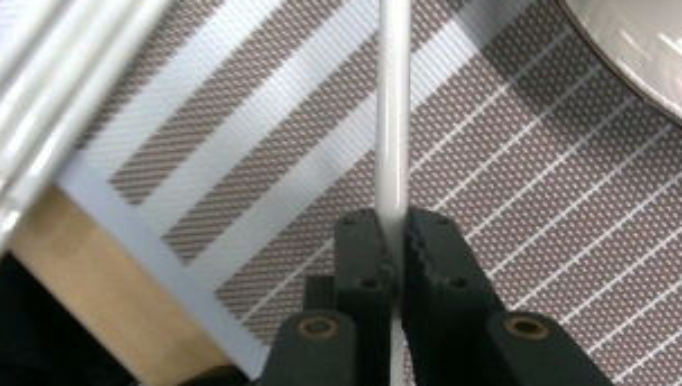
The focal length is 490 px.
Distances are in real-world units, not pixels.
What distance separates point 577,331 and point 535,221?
0.036 meters

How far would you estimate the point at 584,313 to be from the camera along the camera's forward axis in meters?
0.140

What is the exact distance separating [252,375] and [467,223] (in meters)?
0.081

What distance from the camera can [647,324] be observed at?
0.139 metres

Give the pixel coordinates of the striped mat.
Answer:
(566, 245)

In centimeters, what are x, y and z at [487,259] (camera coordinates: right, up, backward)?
(4.3, -1.9, -14.0)

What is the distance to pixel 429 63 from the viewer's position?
13.3cm

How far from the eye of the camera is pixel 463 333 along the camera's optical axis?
2.88 inches

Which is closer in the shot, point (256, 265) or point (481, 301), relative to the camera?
point (481, 301)

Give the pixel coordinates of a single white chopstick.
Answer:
[391,88]

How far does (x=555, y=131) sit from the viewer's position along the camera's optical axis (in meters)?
0.133

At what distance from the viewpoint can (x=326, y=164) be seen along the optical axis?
5.48 inches

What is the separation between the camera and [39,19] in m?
0.136

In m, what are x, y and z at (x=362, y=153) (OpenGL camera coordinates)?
(0.006, 0.011, -0.138)

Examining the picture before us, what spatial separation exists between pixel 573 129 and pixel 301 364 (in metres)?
0.106

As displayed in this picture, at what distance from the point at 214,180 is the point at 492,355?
3.90 inches

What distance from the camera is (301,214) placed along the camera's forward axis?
141mm

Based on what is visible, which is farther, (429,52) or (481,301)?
(429,52)

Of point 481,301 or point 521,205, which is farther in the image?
point 521,205
